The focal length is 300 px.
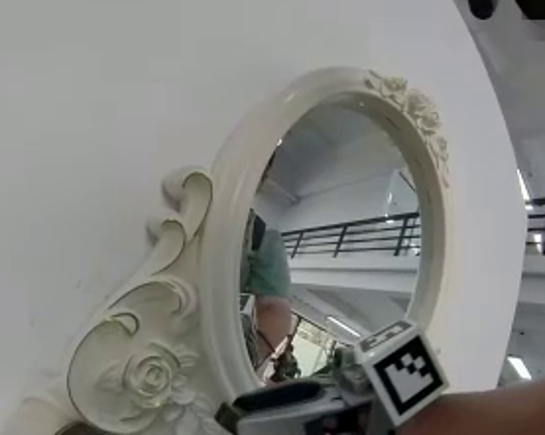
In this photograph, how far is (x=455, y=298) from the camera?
64.2 cm

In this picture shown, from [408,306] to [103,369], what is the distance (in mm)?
608

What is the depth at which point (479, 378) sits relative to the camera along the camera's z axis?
772mm

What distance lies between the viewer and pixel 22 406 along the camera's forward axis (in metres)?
0.199

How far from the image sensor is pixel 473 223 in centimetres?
75.8

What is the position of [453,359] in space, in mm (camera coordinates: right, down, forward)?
(468, 331, 633)

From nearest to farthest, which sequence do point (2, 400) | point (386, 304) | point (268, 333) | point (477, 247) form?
point (2, 400) → point (268, 333) → point (386, 304) → point (477, 247)

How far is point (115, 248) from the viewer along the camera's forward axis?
0.317 metres

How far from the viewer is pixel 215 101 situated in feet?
1.347

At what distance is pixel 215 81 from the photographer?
1.362 feet

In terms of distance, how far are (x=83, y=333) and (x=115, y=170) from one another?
7.52 inches

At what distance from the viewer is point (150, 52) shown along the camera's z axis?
0.377m

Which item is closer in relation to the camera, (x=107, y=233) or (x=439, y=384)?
(x=439, y=384)

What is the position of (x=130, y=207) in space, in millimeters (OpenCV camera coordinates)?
(-166, -17, 335)

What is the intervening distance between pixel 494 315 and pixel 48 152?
1.237 meters

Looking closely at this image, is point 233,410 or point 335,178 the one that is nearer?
point 233,410

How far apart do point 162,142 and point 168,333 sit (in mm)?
234

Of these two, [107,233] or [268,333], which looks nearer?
[107,233]

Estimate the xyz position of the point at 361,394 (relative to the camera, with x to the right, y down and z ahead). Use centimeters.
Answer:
(8.1, 14.9, 22.2)

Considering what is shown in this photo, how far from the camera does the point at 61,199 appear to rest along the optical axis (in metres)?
0.296

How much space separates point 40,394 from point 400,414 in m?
0.350

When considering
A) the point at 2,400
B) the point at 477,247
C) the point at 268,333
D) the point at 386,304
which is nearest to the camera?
the point at 2,400

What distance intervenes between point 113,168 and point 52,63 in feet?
0.529
